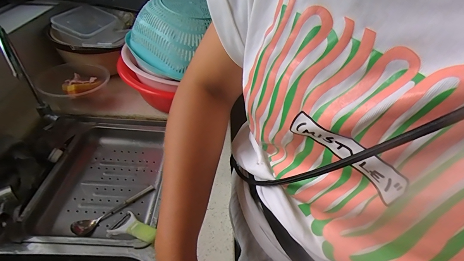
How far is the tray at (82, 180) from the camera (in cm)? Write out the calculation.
Edges: (20, 216), (156, 216)
True size ≈ 31.7 cm
Apparent size = 156 - 20 = 136 px
Focal length ≈ 240 px
Distance = focal length × true size / apparent size = 240 × 31.7 / 136 = 55.9 cm
